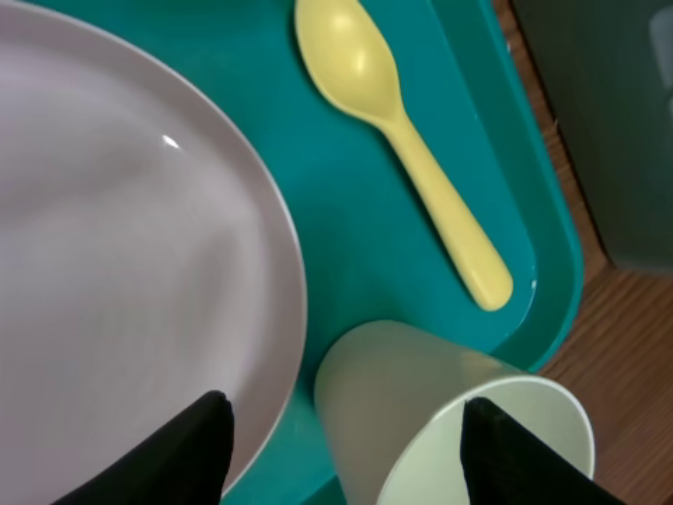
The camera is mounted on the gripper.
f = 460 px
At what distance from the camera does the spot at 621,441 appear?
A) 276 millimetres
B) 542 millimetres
A)
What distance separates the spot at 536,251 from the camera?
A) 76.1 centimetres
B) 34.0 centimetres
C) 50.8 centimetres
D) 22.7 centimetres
D)
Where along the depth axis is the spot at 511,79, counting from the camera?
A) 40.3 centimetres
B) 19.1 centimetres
B)
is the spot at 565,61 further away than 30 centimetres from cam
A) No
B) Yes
A)
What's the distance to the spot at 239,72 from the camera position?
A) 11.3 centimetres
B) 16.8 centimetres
B)
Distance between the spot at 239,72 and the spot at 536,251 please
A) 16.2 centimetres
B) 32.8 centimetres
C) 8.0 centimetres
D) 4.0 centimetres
A)
